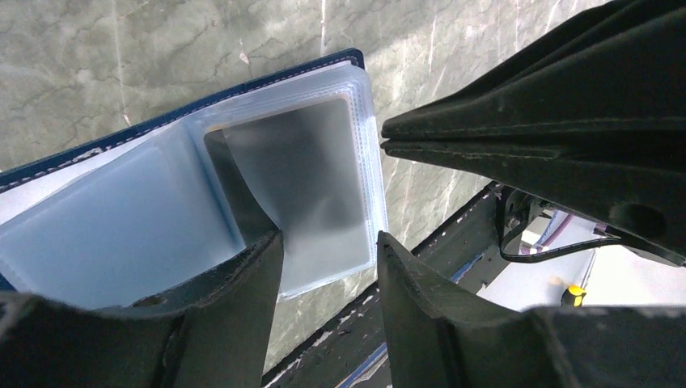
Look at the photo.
[request] Camera distance of the spot at pixel x=158, y=170? A rough figure will do. Answer in a sentence.
[reply] The range from the camera to the spot at pixel x=158, y=170 is 12 cm.
[request] What's the distance from my viewpoint to the spot at pixel x=282, y=48? A rough figure will do. Answer in a sentence.
[reply] From where the picture was taken, the spot at pixel x=282, y=48 is about 14 cm away.
[request] how far between the spot at pixel x=560, y=280 and the spot at pixel x=311, y=162
A rough figure will do. Answer in a sentence.
[reply] Measured in 3D, the distance from the spot at pixel x=560, y=280 to the spot at pixel x=311, y=162 is 62 cm.
[request] Checking: how far is the spot at pixel x=158, y=211 from my camera right now? A rough figure will do. Answer in a sentence.
[reply] The distance from the camera to the spot at pixel x=158, y=211 comes out to 13 cm.
[request] Work out whether the spot at pixel x=560, y=280 or the spot at pixel x=353, y=272 is the more distant one. Answer in a sentence.
[reply] Of the spot at pixel x=560, y=280 and the spot at pixel x=353, y=272, the camera is farther from the spot at pixel x=560, y=280.
[request] Between the spot at pixel x=353, y=272 and the spot at pixel x=282, y=48, what's the distance? A rough figure will do. Answer in a sentence.
[reply] Going straight from the spot at pixel x=353, y=272 to the spot at pixel x=282, y=48 covers 10 cm.
